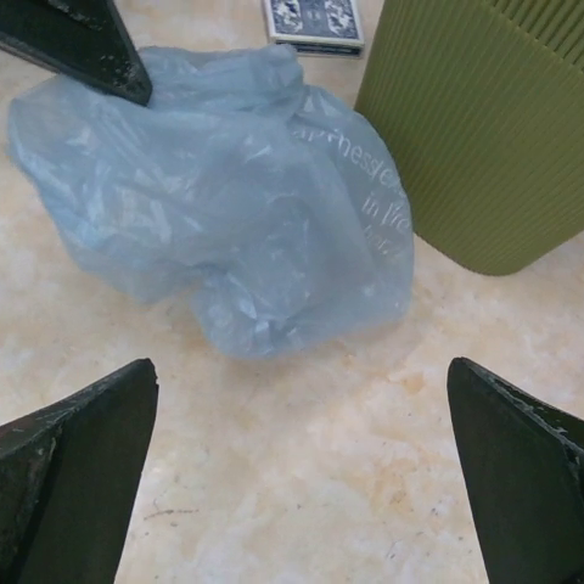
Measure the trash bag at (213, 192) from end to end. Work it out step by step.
True size: about 16.5 cm
Edges: (169, 49), (263, 355)
Size in pixels = sqrt((263 - 169)^2 + (355 - 49)^2) = 320 px
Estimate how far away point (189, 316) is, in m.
0.372
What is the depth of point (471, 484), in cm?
12.9
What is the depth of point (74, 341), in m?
0.349
